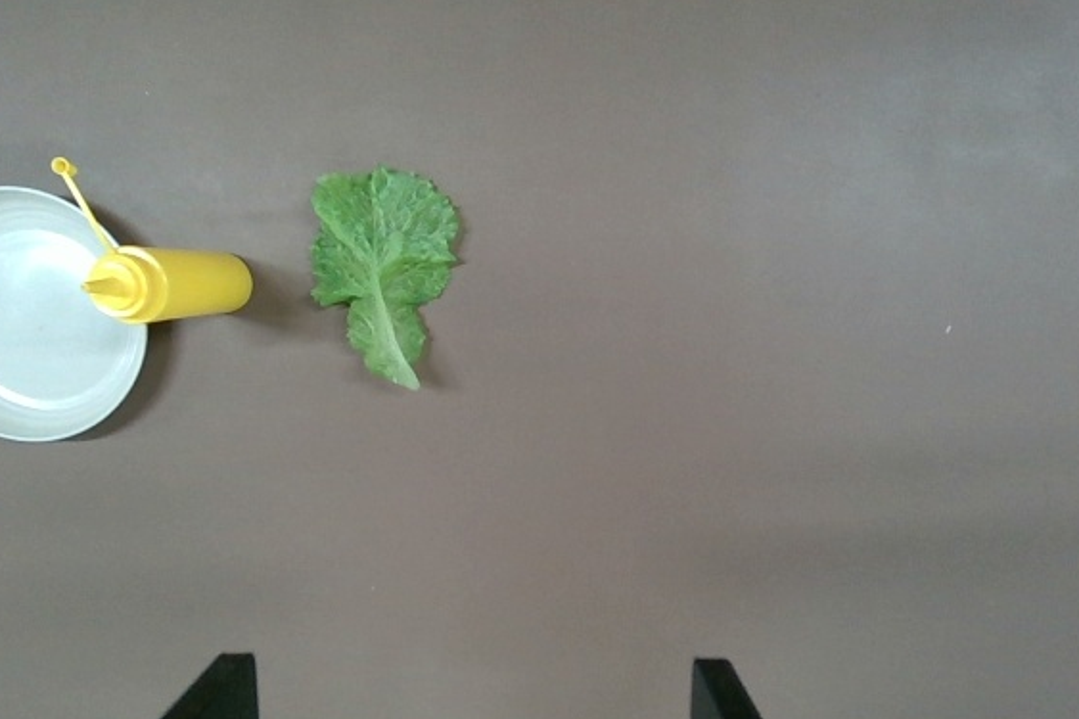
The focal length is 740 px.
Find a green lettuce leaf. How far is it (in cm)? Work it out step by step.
Position in the image: (382, 257)
Opposite edges: (385, 167), (385, 376)
Apparent size = 376 - 167 = 209 px
Physical size: about 16.0 cm
Depth = focal length * physical size / apparent size = 740 * 16.0 / 209 = 56.7 cm
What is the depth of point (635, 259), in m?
0.578
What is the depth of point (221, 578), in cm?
63.0
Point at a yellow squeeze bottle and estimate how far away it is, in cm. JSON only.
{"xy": [135, 282], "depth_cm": 44.0}
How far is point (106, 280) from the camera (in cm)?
43.2
